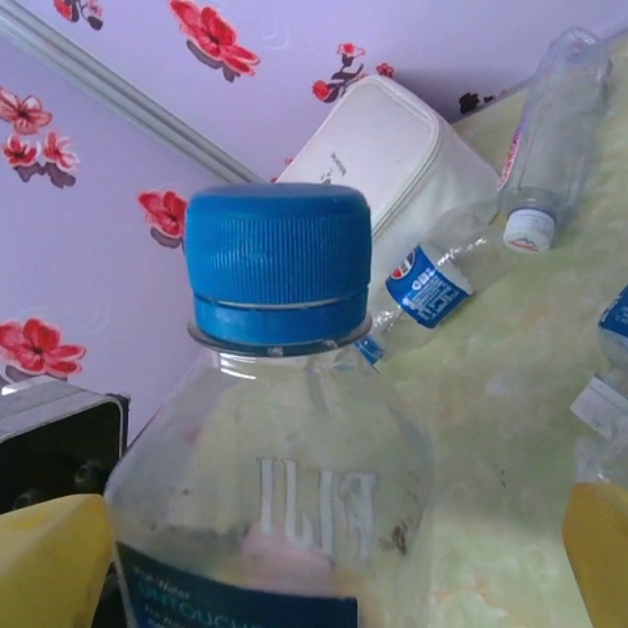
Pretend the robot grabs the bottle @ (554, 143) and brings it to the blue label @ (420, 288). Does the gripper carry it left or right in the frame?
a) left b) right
a
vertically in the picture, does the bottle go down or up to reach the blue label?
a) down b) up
a
